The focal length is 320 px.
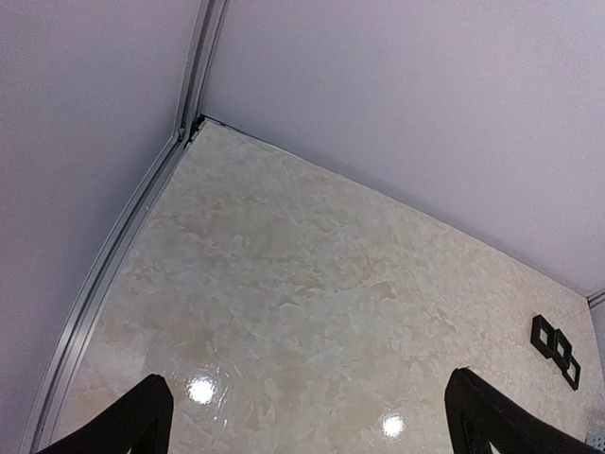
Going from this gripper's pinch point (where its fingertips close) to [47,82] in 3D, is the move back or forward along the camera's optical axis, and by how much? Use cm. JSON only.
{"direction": "forward", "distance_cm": 6.7}

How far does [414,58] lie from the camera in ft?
1.300

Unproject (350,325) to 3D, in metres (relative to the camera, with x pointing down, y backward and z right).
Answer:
(0.129, -0.404, 0.062)

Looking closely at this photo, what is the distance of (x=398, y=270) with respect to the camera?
48.8 cm

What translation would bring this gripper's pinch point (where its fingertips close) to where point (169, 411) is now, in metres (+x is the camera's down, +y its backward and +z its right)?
(0.012, -0.002, -0.046)

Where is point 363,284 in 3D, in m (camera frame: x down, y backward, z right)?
(0.084, -0.449, 0.087)

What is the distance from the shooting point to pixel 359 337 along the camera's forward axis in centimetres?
39.9

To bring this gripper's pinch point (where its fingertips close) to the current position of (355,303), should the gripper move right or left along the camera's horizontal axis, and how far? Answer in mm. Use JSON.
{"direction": "right", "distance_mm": 73}

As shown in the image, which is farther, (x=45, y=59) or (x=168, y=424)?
(x=45, y=59)

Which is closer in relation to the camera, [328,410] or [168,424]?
[168,424]

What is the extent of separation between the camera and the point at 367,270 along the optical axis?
1.520 ft

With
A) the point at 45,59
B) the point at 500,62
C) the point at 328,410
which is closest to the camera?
the point at 45,59

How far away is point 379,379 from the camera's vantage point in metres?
0.373

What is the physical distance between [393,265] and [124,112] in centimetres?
41.9

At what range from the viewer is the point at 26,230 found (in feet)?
0.639

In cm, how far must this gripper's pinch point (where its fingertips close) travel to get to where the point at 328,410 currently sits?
28.6

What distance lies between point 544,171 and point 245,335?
55.8cm

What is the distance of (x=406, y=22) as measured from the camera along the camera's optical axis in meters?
0.360

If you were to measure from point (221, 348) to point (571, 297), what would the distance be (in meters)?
0.893

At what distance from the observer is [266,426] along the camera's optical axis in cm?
29.8

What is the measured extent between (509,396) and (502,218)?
34.3 centimetres

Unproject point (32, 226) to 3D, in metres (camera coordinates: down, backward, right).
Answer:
(0.002, -0.202, -0.213)

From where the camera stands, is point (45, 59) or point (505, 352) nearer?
point (45, 59)

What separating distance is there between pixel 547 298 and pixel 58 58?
922mm

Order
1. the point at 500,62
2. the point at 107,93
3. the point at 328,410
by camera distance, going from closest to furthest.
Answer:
the point at 107,93 → the point at 328,410 → the point at 500,62

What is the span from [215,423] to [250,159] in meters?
0.372

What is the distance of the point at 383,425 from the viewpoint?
0.339 metres
